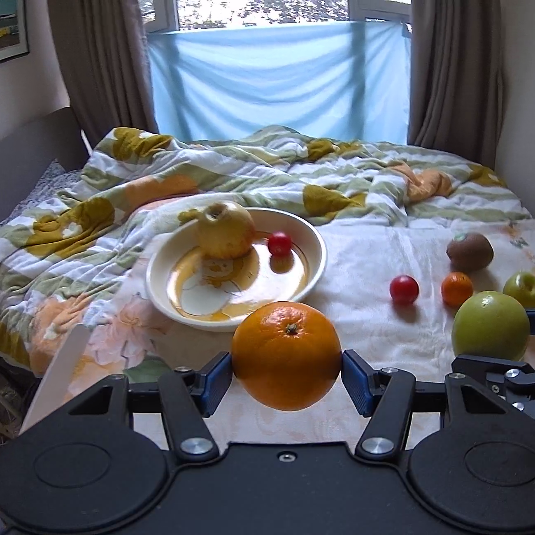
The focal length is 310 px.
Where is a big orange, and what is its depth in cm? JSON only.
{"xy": [285, 348], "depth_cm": 13.1}
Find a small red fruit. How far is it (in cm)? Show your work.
Position in the image: (404, 288)
Endpoints: (404, 275), (404, 305)
Span in the image = 305 - 275 = 30 px
Actual span ~ 3.0 cm
Distance = focal length * actual span / span in the image = 310 * 3.0 / 30 = 31.0 cm
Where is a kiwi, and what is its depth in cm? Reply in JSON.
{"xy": [471, 250], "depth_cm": 31.6}
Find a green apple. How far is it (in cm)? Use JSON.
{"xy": [491, 324], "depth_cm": 15.5}
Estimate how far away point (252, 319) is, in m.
0.144
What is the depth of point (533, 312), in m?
0.167
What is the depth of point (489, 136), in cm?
107.7
